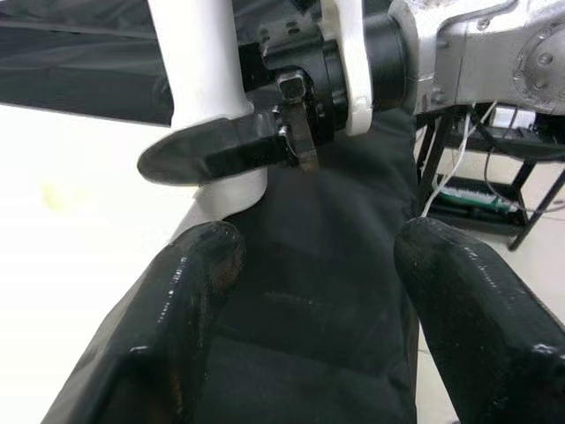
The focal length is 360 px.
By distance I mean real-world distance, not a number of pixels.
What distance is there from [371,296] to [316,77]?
0.437 ft

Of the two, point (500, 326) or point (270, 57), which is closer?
point (500, 326)

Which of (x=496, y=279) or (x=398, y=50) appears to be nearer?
(x=496, y=279)

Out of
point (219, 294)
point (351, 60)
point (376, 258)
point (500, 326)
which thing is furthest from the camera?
point (376, 258)

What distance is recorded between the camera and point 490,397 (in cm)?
6.1

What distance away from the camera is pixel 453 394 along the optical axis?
0.07 m

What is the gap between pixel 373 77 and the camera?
0.549 ft

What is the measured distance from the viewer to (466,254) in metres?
0.07

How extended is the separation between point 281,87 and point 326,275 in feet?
0.41

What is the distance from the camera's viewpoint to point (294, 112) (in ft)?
0.54

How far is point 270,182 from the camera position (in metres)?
0.29

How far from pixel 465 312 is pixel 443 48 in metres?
0.14

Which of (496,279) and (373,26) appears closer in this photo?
(496,279)

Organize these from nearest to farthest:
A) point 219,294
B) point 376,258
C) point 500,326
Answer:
point 500,326
point 219,294
point 376,258

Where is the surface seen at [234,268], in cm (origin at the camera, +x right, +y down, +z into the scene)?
(-1.4, 1.5, 9.7)

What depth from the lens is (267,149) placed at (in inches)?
6.54

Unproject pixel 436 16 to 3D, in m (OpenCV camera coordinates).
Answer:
(0.065, -0.083, 0.152)

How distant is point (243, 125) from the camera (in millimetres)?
165

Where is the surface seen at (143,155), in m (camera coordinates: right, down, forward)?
(-0.070, -0.027, 0.177)

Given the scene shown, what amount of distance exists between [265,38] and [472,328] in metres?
0.16

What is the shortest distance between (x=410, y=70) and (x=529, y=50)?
0.05 meters

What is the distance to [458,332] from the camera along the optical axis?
0.07 meters

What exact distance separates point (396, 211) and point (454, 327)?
0.20 m
